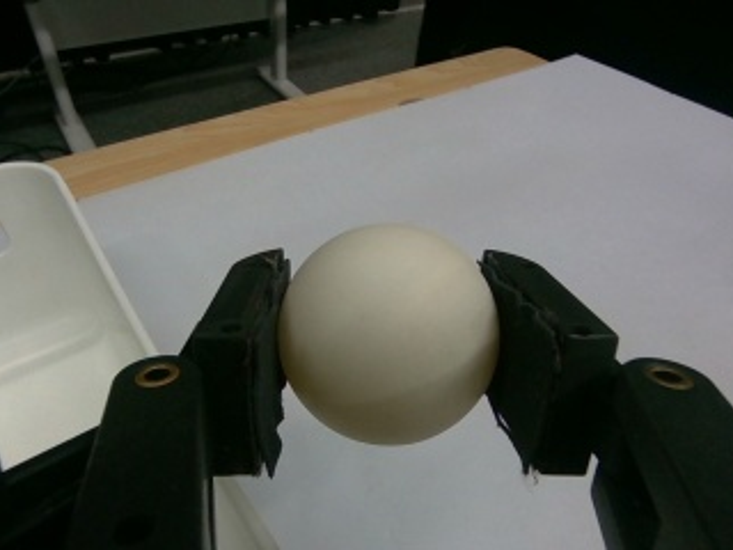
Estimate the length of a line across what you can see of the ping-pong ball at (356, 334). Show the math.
Actual span ≈ 3.8 cm
Edges: (278, 334), (498, 334)
Apparent span = 498 - 278 = 220 px
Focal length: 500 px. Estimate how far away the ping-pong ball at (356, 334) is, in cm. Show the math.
Depth = focal length · actual span / apparent span = 500 · 3.8 / 220 = 8.6 cm
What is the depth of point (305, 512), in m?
0.210
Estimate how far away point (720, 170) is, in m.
0.442
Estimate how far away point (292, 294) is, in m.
0.089
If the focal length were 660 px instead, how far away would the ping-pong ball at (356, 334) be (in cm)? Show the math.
Depth = focal length · actual span / apparent span = 660 · 3.8 / 220 = 11.4 cm
